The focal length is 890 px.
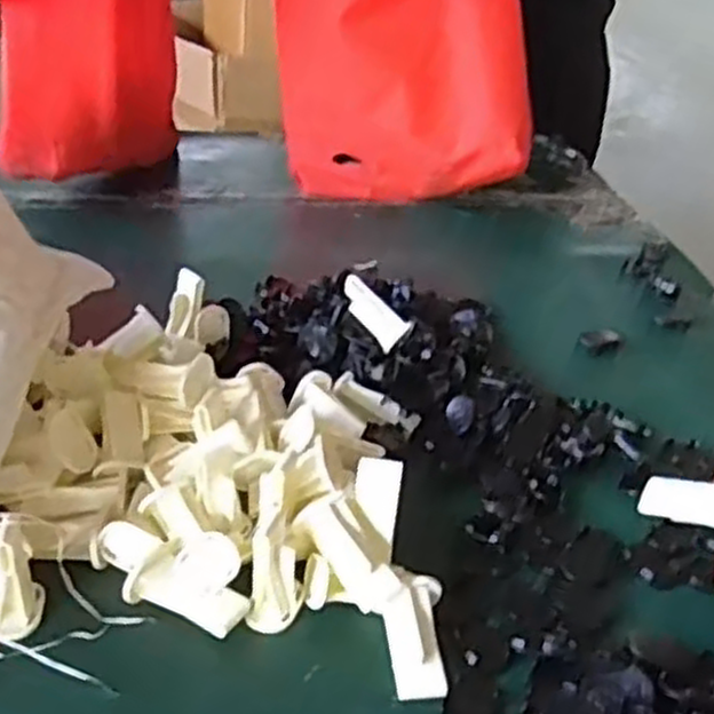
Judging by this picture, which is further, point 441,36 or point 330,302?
point 441,36

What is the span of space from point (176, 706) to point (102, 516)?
0.518 ft

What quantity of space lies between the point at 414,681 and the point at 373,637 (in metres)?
0.041

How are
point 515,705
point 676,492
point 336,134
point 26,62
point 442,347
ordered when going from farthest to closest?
point 336,134 > point 26,62 > point 442,347 > point 676,492 > point 515,705

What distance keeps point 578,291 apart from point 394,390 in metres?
0.387

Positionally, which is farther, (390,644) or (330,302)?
(330,302)

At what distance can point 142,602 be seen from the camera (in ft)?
1.915

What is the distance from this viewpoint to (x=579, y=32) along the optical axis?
151.9cm

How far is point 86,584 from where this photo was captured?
59.7 cm

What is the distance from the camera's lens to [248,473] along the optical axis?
2.169ft

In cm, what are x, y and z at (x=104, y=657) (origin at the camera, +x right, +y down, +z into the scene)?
(-16.0, 19.1, 54.8)

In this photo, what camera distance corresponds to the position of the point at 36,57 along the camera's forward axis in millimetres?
1086

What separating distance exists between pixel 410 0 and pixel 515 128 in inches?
7.73

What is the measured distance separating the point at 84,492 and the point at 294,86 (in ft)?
2.292

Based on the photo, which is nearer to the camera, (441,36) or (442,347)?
(442,347)

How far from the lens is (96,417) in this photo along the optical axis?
684 millimetres

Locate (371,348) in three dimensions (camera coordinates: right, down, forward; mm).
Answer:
(13, -7, 833)

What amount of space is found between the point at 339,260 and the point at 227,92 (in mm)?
1627

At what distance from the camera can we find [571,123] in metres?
1.556

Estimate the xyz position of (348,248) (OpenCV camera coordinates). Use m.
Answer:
(-0.011, -0.138, 1.163)

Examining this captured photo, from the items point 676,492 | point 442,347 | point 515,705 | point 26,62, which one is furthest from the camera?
point 26,62

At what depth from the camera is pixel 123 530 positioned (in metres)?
0.603

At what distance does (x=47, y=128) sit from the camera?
43.76 inches
